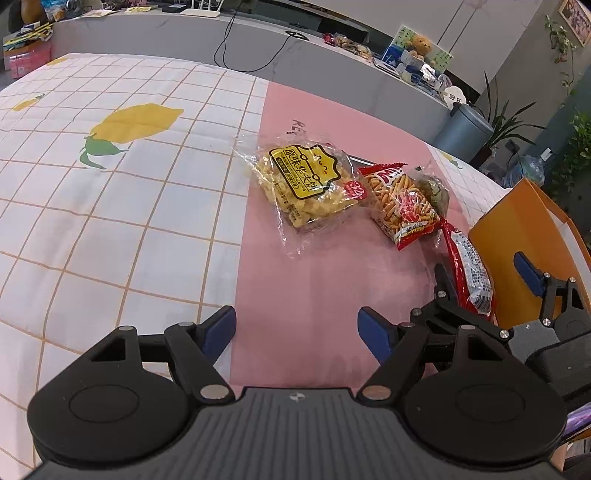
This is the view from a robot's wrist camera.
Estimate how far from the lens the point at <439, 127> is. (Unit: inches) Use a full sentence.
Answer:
In camera coordinates, the point at <439, 127> has a depth of 55 in.
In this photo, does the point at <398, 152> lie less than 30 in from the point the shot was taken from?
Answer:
Yes.
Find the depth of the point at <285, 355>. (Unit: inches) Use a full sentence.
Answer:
In camera coordinates, the point at <285, 355> has a depth of 7 in.
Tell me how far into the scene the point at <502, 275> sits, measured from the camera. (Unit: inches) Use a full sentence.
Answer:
Looking through the camera, the point at <502, 275> is about 10 in away.
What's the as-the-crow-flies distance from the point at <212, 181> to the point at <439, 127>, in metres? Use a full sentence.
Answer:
The segment joining the point at <212, 181> and the point at <439, 127> has a length of 1.65 m.
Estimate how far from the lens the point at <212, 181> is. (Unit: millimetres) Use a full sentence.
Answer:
Looking through the camera, the point at <212, 181> is about 230 mm away.
